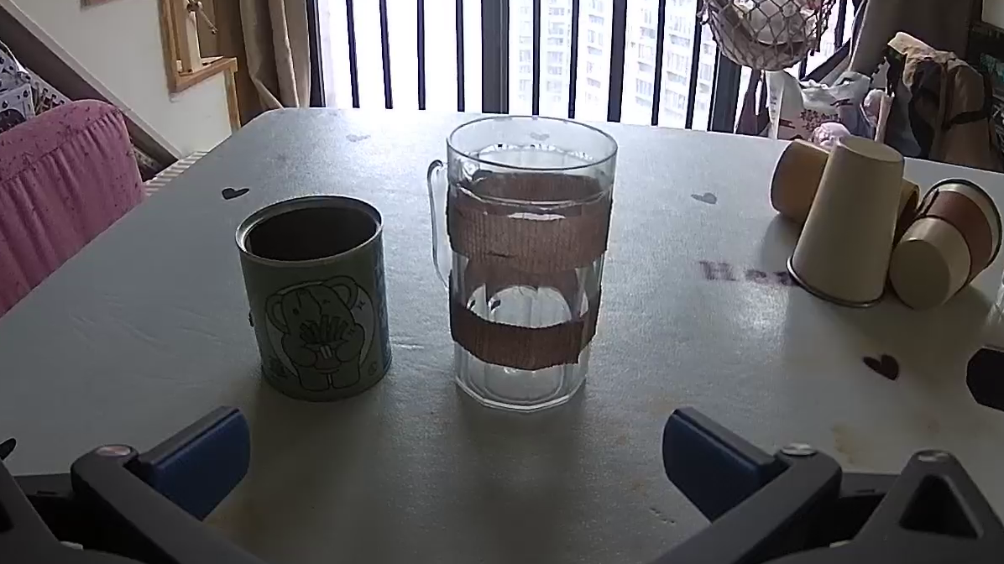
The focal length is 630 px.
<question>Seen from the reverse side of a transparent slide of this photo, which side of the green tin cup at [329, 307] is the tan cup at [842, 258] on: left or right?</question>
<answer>left</answer>
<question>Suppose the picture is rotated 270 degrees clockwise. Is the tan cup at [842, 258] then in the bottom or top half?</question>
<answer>top</answer>
